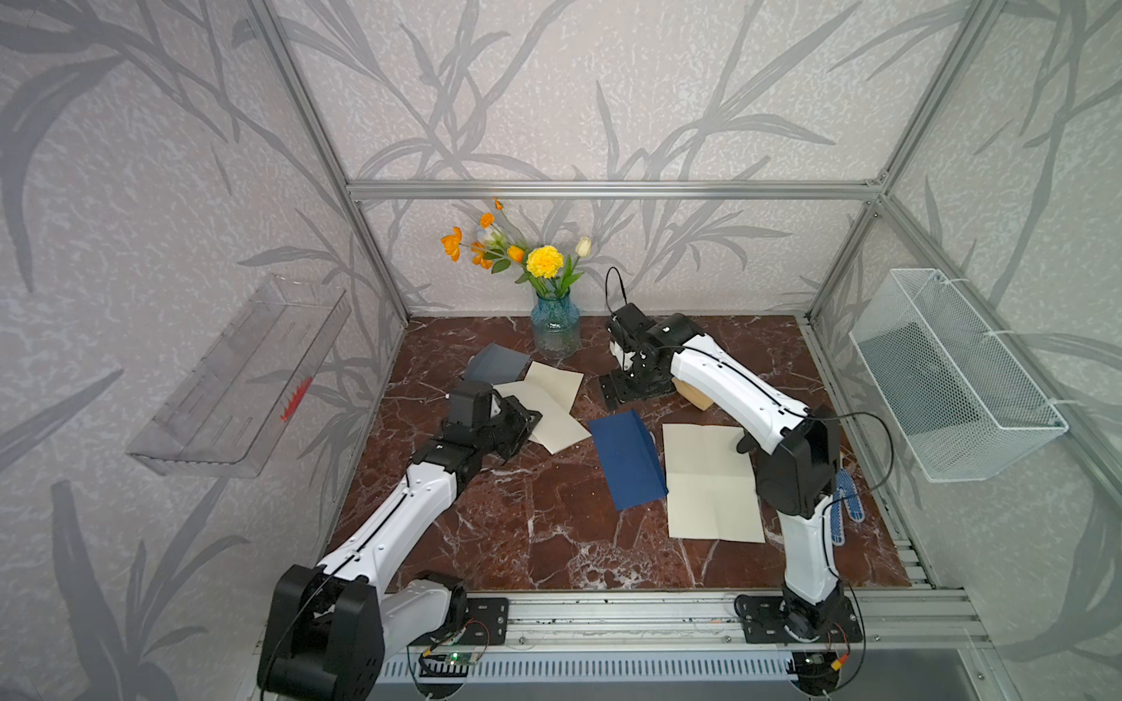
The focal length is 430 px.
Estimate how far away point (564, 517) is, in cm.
87.1
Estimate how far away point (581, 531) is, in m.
0.855
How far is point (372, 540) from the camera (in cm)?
46.2
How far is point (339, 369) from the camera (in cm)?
98.6
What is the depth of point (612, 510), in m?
0.878
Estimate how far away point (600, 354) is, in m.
1.147
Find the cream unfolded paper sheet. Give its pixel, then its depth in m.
(712, 503), 0.889 m
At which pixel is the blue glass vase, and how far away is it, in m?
(555, 322), 1.048 m
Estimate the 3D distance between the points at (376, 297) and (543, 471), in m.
0.650
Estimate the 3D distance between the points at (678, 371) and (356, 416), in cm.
82.5
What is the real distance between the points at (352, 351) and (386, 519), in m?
0.670
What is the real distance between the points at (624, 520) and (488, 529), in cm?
27.2
